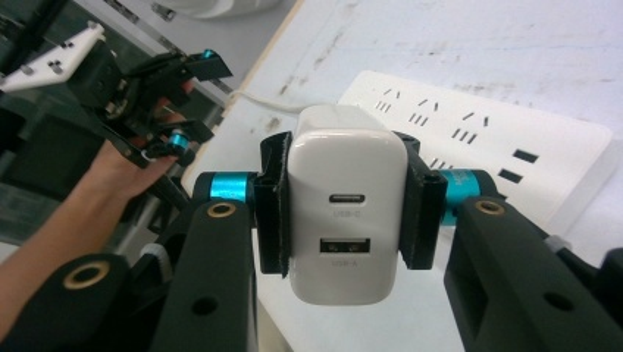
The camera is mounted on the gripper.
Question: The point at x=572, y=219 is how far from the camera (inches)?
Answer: 6.7 in

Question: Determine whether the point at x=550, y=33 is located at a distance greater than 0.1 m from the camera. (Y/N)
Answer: Y

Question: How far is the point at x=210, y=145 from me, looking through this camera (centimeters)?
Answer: 58.4 cm

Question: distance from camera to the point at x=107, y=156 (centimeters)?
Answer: 32.5 cm

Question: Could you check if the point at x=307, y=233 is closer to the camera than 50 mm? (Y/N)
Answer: N

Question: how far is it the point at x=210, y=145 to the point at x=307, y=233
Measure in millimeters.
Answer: 528 mm

